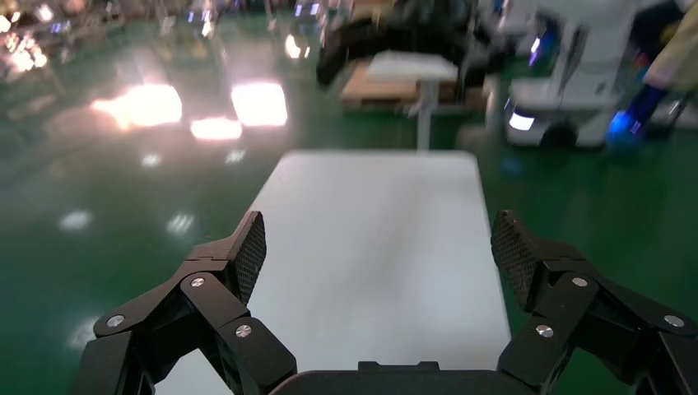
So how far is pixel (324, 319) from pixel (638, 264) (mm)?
1602 millimetres
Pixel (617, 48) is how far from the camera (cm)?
184.9 centimetres
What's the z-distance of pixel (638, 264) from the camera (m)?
1.552 metres
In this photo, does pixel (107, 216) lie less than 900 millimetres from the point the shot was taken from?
no
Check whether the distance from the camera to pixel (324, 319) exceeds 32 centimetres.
yes
